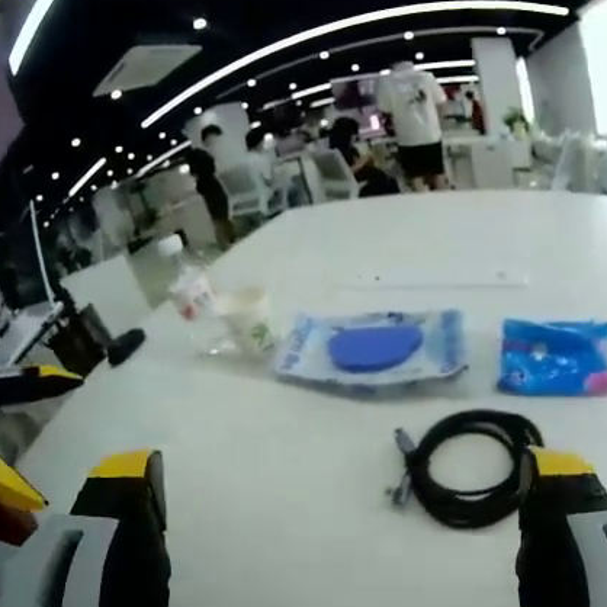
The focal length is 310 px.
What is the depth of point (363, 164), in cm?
225.2
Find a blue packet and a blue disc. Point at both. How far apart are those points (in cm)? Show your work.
Blue packet: at (559, 359), depth ≈ 24.2 cm
Blue disc: at (366, 349), depth ≈ 33.2 cm
Offset in the image plane ≈ 18.5 cm
Depth offset = 33.2 − 24.2 = 9.0 cm
Straight-line distance = √(offset in the image plane² + depth offset²) = √(18.5² + 9.0²) = 20.6 cm
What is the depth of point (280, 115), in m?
2.782
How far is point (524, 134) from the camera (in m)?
2.161
